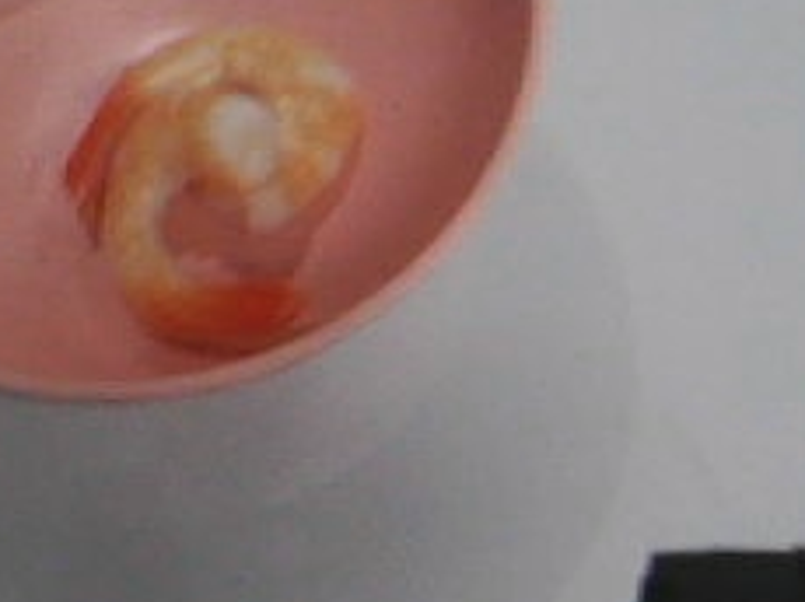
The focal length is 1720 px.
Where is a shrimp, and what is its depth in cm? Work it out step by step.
Pixel: (232, 124)
Edges: (78, 140), (319, 214)
Size in pixels = sqrt((319 - 78)^2 + (214 - 140)^2) = 252 px
Real size: about 4.6 cm
Depth = focal length * real size / size in pixels = 1720 * 4.6 / 252 = 31.4 cm
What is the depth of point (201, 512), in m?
0.30
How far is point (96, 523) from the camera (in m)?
0.30
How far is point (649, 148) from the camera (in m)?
0.32
